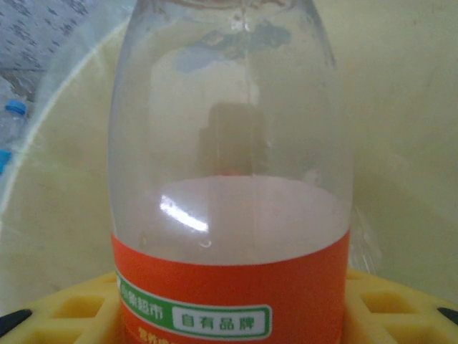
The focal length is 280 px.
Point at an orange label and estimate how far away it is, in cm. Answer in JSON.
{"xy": [287, 301], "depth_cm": 5.1}
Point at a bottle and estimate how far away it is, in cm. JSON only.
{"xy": [230, 155], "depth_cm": 6.1}
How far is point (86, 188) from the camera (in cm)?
16.4
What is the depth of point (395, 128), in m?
0.217
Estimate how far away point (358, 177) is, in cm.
31.0
